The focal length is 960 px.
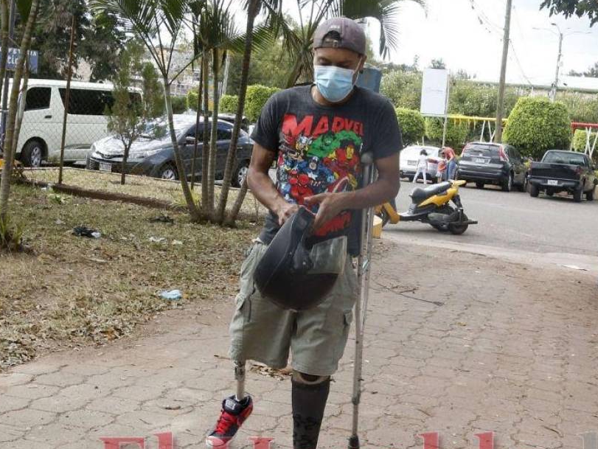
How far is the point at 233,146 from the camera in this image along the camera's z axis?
488 inches

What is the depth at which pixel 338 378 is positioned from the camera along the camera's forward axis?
589 cm

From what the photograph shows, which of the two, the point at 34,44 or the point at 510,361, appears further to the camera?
the point at 34,44

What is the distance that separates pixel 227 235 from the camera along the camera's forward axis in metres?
11.8

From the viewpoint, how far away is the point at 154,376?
5607 millimetres

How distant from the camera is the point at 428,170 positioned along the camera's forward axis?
102 feet

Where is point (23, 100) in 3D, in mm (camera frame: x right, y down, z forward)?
(-3280, -1475, 11567)

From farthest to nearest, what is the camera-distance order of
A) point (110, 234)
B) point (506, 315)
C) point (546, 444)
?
1. point (110, 234)
2. point (506, 315)
3. point (546, 444)

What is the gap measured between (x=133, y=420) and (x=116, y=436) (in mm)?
244

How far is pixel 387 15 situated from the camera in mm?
12013

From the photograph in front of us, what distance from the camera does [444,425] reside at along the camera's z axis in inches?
200

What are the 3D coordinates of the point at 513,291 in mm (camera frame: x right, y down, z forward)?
(2249, 703, 10065)

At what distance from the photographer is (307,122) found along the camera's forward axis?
12.9 feet

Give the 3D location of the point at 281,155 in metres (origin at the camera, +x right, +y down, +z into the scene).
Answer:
(-0.07, -0.28, 4.02)

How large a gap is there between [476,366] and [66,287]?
3215mm

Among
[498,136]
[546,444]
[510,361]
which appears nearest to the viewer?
[546,444]

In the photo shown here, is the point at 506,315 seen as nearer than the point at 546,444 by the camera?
No

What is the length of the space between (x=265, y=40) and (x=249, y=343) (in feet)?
29.1

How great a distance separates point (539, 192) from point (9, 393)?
2704 centimetres

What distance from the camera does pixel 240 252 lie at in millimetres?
10538

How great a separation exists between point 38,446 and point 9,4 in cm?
669

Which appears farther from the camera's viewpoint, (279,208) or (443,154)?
(443,154)

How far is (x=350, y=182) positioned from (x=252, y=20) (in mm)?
8225
